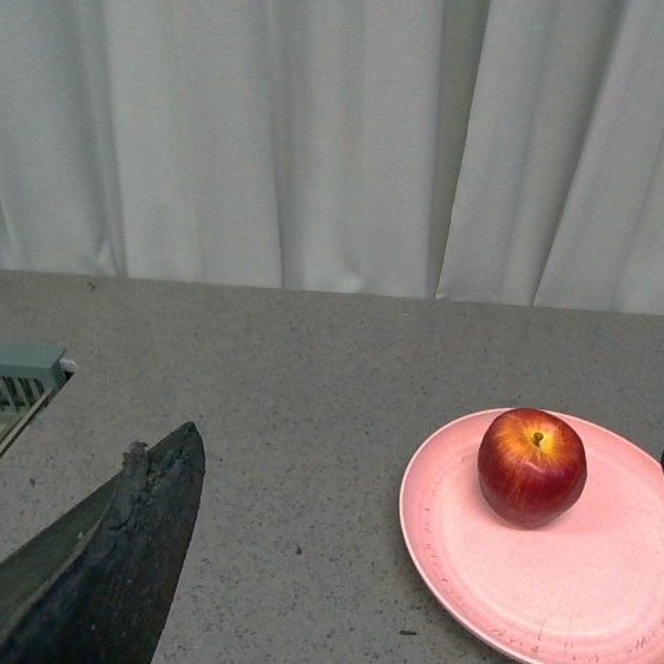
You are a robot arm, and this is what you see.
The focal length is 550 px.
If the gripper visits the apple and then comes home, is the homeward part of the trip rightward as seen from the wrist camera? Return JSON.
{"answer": "no"}
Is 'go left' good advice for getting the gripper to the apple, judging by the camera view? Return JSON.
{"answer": "no"}
